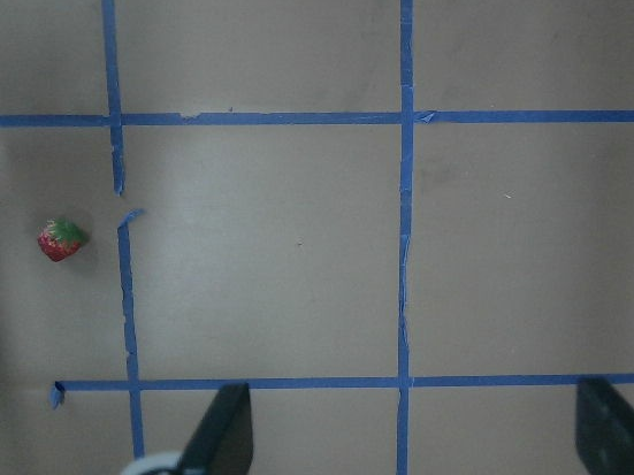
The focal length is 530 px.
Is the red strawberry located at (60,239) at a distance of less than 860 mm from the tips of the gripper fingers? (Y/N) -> Y.
